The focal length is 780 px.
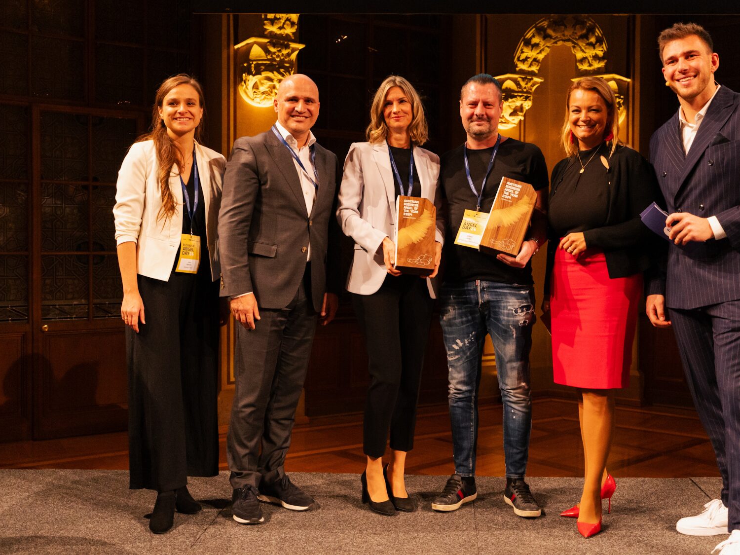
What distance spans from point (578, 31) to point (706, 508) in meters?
4.15

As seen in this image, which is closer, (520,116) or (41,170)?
(41,170)

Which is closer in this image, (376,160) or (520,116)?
(376,160)

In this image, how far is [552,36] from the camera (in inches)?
229

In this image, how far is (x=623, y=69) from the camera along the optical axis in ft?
19.0

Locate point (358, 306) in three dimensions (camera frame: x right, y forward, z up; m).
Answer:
(-0.04, 2.70, -0.10)

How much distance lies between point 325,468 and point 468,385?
4.70 ft

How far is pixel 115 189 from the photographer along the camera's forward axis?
5025 millimetres

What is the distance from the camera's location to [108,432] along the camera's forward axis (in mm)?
4860

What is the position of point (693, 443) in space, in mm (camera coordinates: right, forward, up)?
(1920, 4505, -984)

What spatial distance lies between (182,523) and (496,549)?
41.1 inches

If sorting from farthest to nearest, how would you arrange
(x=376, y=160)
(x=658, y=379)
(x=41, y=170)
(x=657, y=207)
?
1. (x=658, y=379)
2. (x=41, y=170)
3. (x=376, y=160)
4. (x=657, y=207)

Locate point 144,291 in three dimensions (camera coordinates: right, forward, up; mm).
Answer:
(-727, 2565, -45)

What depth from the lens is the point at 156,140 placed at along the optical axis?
2612mm

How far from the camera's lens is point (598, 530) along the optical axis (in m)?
2.45

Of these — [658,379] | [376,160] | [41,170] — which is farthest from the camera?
[658,379]

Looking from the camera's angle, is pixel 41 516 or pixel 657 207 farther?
pixel 41 516

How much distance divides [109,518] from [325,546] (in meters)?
0.81

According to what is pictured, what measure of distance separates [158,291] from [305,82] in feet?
2.79

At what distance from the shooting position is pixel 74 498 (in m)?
2.96

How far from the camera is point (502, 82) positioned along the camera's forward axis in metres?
5.95

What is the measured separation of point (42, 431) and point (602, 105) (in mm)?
3751

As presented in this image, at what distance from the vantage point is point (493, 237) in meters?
2.56
